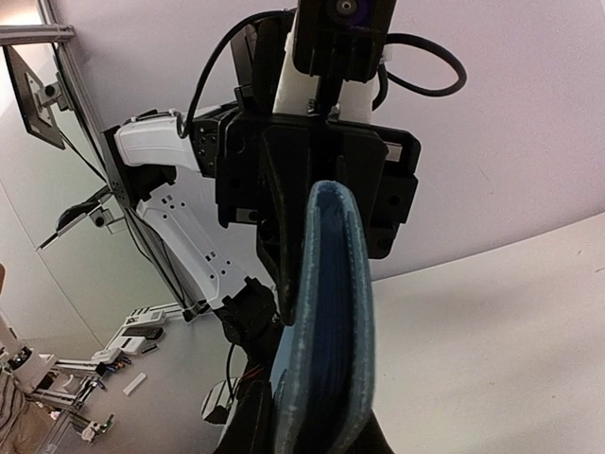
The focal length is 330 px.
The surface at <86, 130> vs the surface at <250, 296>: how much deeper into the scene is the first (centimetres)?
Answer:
10
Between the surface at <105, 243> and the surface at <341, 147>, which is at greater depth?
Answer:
surface at <105, 243>
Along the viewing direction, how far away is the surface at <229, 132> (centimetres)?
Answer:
14
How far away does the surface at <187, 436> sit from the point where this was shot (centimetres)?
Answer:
43
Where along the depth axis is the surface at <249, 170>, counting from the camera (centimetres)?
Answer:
15
